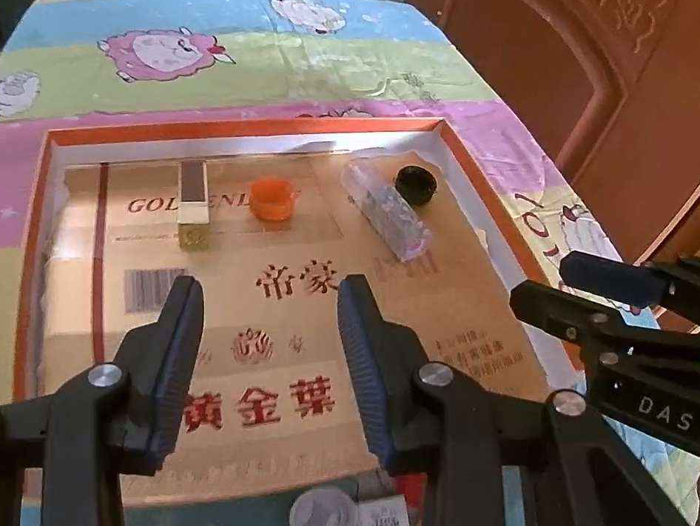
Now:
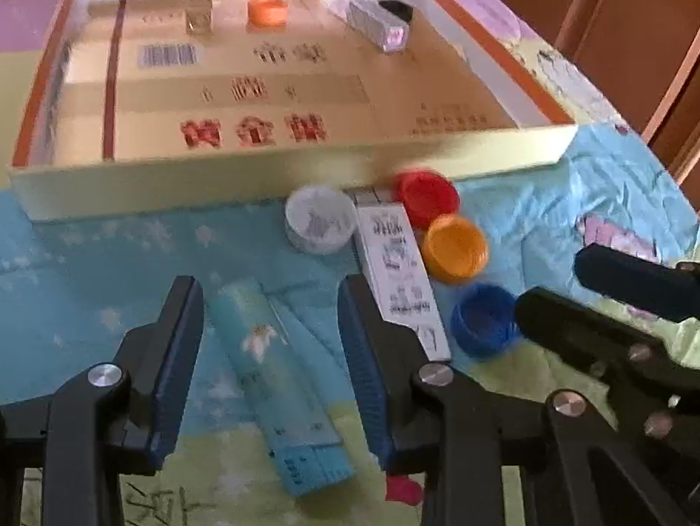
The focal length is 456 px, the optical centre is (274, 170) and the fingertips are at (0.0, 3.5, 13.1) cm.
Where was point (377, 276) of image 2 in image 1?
out of view
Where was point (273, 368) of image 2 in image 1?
out of view
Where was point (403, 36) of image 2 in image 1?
[424, 244]
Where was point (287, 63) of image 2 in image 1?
[293, 297]
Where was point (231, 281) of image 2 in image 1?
out of view
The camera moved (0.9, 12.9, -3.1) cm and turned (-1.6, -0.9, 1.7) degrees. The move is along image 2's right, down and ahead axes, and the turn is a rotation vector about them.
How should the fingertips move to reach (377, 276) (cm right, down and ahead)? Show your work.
Match in image 1: out of view, so can't triangulate
Depth ≈ 17.3 cm
Right of the camera ≈ 4.1 cm
Down from the camera ≈ 4.2 cm
From the fingertips = (right, down, depth) - fingertips = (4.1, 4.2, 17.3) - (0.0, 3.5, 13.1) = (4.1, 0.7, 4.2) cm
Between the fingers? no
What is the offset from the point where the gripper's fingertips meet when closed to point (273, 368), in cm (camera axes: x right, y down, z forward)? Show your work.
Match in image 1: out of view, so can't triangulate
Depth ≈ 14.4 cm
Right of the camera ≈ 0.0 cm
Down from the camera ≈ 6.7 cm
From the fingertips = (right, down, depth) - fingertips = (0.0, 6.7, 14.4) - (0.0, 3.5, 13.1) = (0.0, 3.2, 1.3) cm
Between the fingers? no
